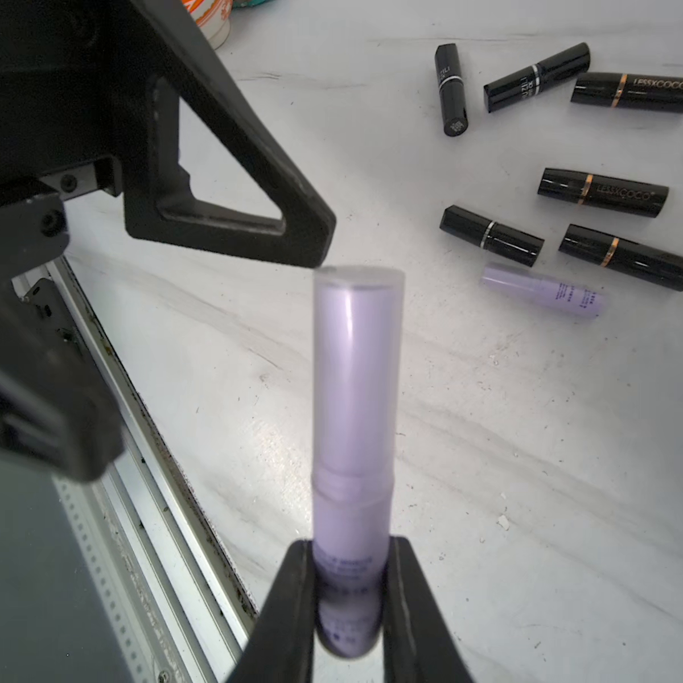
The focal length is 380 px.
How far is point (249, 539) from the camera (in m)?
0.313
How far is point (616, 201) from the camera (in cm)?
26.7
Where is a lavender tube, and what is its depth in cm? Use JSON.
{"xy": [347, 556], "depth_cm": 7.9}
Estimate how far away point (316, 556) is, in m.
0.083
